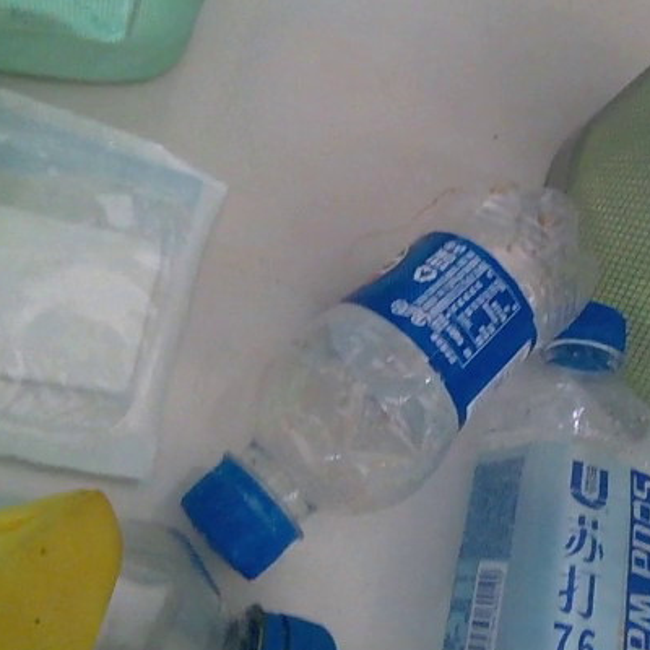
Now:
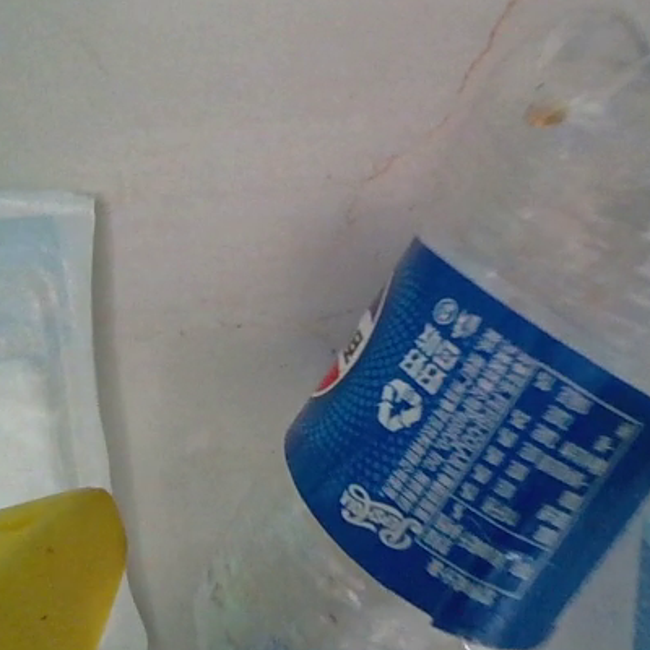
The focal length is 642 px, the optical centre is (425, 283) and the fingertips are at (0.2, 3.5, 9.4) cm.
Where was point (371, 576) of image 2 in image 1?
[404, 333]
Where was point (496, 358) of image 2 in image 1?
[471, 261]
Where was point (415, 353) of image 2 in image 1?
[433, 257]
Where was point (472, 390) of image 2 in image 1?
[460, 270]
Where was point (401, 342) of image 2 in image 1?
[426, 254]
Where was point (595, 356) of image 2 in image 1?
[508, 269]
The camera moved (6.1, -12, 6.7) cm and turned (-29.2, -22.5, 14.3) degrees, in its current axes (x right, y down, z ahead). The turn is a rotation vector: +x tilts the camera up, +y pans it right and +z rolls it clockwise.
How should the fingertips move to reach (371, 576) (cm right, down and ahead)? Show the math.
Match in image 1: (404, 333)
Lens distortion: small
Corrected for the turn = (404, 333) rotated by (29.2, 22.5, -14.3) degrees = (650, -55)
Disparity in y = -55 - 576 = -631 px
Pixels from centre = -55 - 283 = -338 px
Depth = (focal length * move down - pixels from centre * move ahead) / disparity = (642 * (-12) - (-338) * 6.7) / (-631) = (-7704 - (-2264.6)) / (-631) = -5439.4 / (-631) = 8.6 cm
Right of the camera = (x - centre x) * depth / focal length = (371 - 425) * 8.6 / 642 = -0.7 cm
Down from the camera = (y - centre y) * depth / focal length = (576 - 283) * 8.6 / 642 = 3.9 cm
Offset = (right, down, depth) - fingertips = (-0.7, 3.9, 8.6) - (0.2, 3.5, 9.4) = (-0.9, 0.4, -0.8) cm
Between the fingers? yes
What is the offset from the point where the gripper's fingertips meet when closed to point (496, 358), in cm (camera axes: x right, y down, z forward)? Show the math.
Match in image 1: (471, 261)
Lens distortion: small
Corrected for the turn = (471, 261) rotated by (29.2, 22.5, -14.3) degrees = (726, -189)
Disparity in y = -189 - 358 = -547 px
Pixels from centre = -189 - 283 = -472 px
Depth = (focal length * move down - pixels from centre * move ahead) / disparity = (642 * (-12) - (-472) * 6.7) / (-547) = (-7704 - (-3162.4)) / (-547) = -4541.6 / (-547) = 8.3 cm
Right of the camera = (x - centre x) * depth / focal length = (496 - 425) * 8.3 / 642 = 0.9 cm
Down from the camera = (y - centre y) * depth / focal length = (358 - 283) * 8.3 / 642 = 1.0 cm
Offset = (right, down, depth) - fingertips = (0.9, 1.0, 8.3) - (0.2, 3.5, 9.4) = (0.7, -2.5, -1.1) cm
Between the fingers? no
